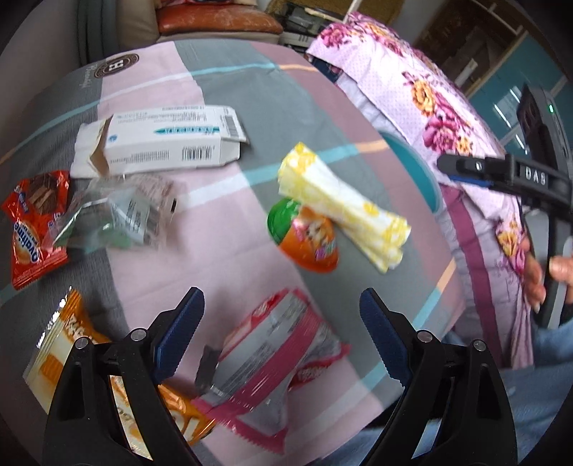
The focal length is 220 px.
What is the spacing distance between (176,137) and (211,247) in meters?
0.095

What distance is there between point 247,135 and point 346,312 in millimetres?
194

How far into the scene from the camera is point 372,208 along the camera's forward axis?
17.5cm

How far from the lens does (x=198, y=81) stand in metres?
0.226

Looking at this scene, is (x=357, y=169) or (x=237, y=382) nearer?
(x=237, y=382)

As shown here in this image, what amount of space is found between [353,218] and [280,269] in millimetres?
71

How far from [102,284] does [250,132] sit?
0.652ft

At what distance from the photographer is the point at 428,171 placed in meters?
0.441

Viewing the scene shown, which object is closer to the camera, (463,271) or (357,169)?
(357,169)

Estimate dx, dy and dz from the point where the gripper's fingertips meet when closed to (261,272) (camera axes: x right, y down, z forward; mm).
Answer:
(-14, -6, 30)

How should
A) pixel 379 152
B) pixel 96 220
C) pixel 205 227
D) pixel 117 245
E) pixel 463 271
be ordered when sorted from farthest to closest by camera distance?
1. pixel 463 271
2. pixel 379 152
3. pixel 205 227
4. pixel 117 245
5. pixel 96 220

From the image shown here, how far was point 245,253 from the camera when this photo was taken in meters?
0.162

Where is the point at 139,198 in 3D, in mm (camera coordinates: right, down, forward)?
(-90, -22, 119)

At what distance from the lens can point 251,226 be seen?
6.78 inches

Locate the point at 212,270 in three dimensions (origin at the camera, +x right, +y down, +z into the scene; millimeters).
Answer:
(-49, 26, 149)

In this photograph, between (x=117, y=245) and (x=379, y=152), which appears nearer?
(x=117, y=245)

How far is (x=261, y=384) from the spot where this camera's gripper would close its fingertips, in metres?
0.058

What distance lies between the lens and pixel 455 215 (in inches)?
18.25

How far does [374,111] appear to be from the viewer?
0.575m

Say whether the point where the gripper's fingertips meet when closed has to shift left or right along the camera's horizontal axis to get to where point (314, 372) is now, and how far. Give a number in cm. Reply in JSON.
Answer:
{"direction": "right", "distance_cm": 2.4}

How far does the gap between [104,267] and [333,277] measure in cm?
18.3

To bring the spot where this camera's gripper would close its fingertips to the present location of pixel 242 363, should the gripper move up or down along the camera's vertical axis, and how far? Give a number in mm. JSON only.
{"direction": "down", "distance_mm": 31}

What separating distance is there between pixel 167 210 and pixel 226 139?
0.081m

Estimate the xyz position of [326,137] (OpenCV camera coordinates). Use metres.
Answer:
(0.057, -0.117, 0.248)

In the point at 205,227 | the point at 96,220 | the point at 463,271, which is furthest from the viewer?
the point at 463,271

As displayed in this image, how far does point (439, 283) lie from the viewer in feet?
0.729

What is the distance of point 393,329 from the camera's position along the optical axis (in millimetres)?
73
